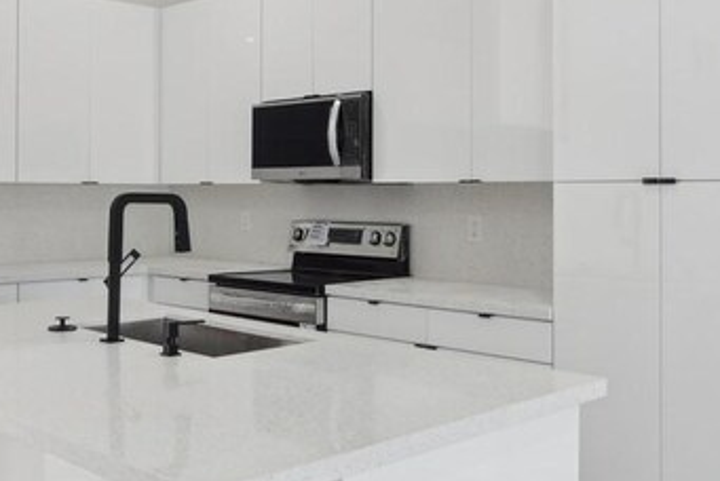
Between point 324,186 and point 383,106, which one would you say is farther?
point 324,186

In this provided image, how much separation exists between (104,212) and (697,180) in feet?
11.3

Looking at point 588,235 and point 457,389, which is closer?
point 457,389

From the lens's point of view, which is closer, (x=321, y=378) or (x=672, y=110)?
(x=321, y=378)

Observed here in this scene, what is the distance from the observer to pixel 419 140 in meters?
3.86

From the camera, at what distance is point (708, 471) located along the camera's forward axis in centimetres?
296

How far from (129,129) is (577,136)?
266cm

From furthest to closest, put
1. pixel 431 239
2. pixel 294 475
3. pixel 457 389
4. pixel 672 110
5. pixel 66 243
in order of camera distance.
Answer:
pixel 66 243
pixel 431 239
pixel 672 110
pixel 457 389
pixel 294 475

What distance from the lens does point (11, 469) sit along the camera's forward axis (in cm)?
216

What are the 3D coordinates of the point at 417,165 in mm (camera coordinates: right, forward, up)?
(236, 3875, 322)

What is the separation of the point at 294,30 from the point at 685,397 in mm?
2399

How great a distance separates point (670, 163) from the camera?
2.96 m

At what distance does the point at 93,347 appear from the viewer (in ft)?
7.34

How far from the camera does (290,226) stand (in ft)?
16.0

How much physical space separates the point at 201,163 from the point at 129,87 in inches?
24.6

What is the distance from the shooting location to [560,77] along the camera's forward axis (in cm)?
320

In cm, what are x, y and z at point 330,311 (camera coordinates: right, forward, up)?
(-13, 389, -30)

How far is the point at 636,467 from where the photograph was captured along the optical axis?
10.2 ft

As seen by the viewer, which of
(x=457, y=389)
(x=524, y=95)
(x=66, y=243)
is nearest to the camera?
(x=457, y=389)

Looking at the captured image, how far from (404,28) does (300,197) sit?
128 cm

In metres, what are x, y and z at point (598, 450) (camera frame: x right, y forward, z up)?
(0.78, 3.19, -0.69)

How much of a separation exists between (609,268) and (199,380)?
5.60 ft

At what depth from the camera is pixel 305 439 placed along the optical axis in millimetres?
1447
